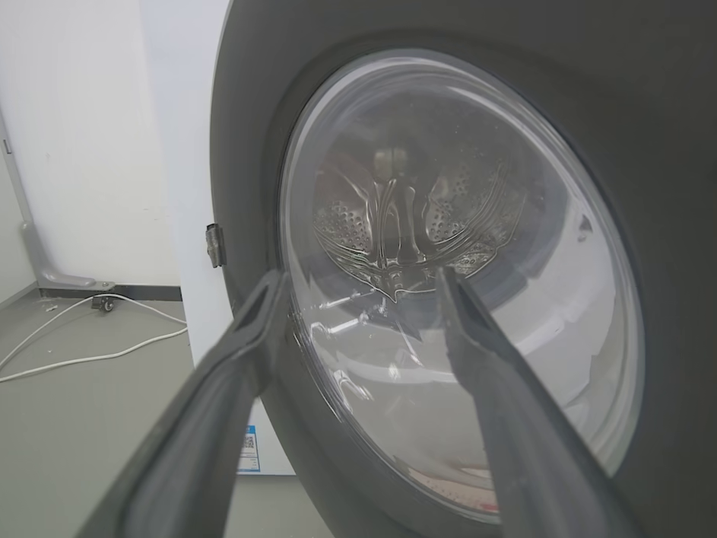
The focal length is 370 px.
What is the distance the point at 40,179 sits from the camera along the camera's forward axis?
1.003 meters

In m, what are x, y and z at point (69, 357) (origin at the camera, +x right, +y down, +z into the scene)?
(-0.721, 0.221, 0.934)

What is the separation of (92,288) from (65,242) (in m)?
0.153

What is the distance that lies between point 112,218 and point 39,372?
0.429 m

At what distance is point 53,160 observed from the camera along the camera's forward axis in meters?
0.981

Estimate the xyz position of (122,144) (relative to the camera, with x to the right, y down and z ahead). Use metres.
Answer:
(-0.617, -0.325, 0.964)

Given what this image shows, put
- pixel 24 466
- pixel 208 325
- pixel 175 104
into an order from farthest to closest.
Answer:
1. pixel 24 466
2. pixel 208 325
3. pixel 175 104

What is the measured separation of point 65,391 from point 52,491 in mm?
269

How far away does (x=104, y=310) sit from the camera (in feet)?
3.627

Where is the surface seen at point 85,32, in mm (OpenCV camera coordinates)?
(-646, -559, 847)

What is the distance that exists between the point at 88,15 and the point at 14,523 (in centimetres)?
103.0

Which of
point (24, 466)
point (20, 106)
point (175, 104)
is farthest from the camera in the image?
point (20, 106)

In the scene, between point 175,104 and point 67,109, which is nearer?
point 175,104

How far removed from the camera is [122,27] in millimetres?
844

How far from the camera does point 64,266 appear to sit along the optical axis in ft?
3.664

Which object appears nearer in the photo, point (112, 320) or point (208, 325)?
point (208, 325)

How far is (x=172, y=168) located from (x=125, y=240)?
83.3cm

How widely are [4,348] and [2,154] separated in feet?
1.674

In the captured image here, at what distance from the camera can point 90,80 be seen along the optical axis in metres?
0.895

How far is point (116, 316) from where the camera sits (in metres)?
1.097

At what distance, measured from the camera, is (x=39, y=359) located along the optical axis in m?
0.922

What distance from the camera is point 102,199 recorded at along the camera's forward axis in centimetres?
103.0

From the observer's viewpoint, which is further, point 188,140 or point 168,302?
point 168,302
